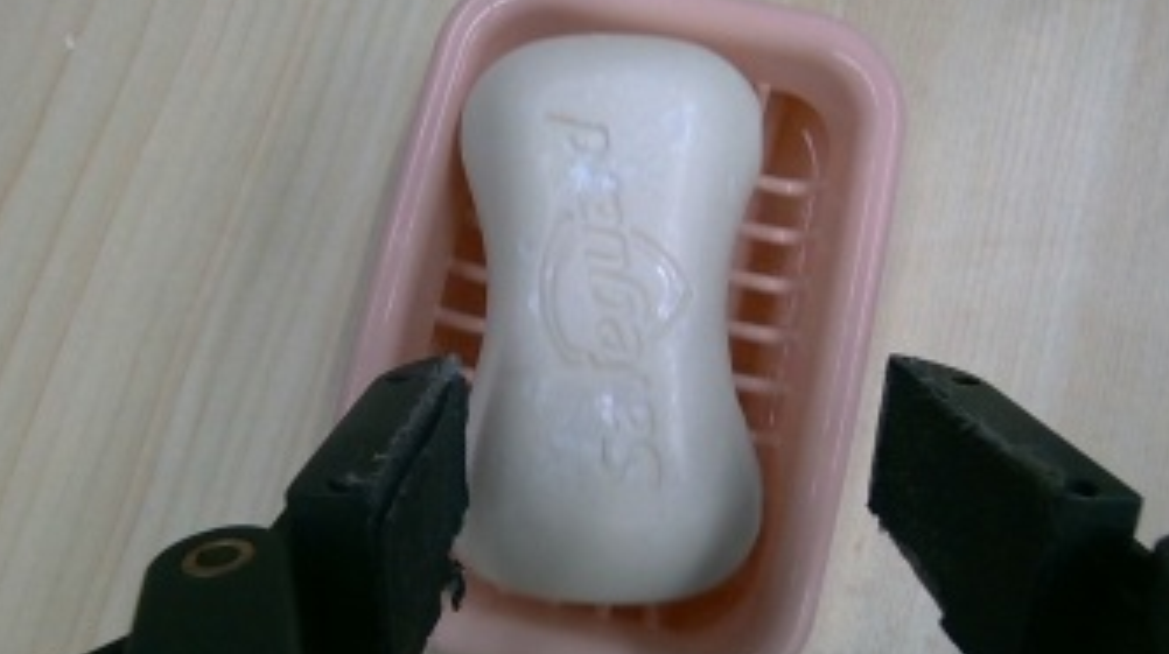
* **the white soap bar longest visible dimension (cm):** 9.0
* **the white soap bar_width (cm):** 3.7
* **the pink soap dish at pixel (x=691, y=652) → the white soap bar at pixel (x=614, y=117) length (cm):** 8.7
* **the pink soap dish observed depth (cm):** 12.4
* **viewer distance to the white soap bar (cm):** 11.7
